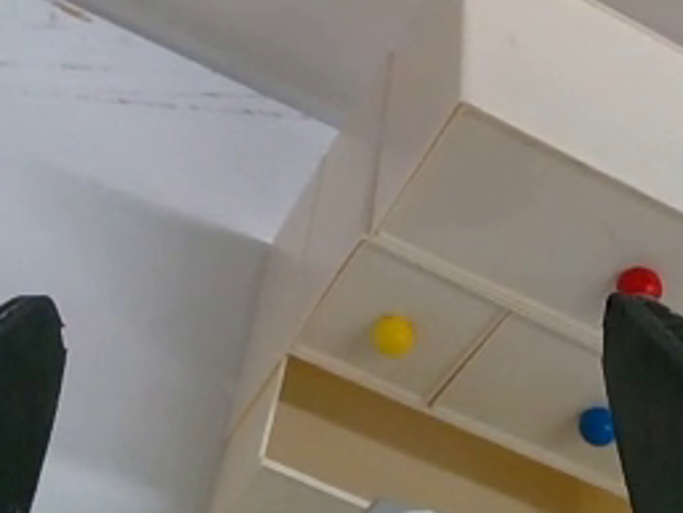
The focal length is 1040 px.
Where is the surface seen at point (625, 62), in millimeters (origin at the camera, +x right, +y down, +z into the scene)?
(140, -95, 502)

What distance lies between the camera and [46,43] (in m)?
0.70

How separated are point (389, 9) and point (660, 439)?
67.4 cm

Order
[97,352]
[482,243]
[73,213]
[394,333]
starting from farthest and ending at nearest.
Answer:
[73,213] > [97,352] > [394,333] > [482,243]

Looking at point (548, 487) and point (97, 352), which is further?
point (548, 487)

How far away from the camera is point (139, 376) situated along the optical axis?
0.55 m

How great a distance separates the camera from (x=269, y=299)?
1.944 ft

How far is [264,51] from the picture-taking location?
0.79 meters

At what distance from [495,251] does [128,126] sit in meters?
0.33

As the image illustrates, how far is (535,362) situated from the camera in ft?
1.58

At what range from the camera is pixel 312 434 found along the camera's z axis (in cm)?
56.3

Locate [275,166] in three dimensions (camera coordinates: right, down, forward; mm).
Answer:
(-46, -64, 729)

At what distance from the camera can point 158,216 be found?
25.04 inches

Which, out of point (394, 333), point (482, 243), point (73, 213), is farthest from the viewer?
point (73, 213)

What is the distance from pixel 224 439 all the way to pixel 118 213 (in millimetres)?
165

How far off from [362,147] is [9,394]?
1.347 ft

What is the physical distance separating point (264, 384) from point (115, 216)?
0.571 ft

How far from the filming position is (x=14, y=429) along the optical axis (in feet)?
0.43

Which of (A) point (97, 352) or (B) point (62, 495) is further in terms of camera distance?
(A) point (97, 352)

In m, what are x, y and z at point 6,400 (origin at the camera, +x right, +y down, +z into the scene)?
(-0.041, 0.017, 0.129)

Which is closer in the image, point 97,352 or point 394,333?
point 394,333

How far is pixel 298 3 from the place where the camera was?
0.77 metres

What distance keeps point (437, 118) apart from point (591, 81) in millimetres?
93
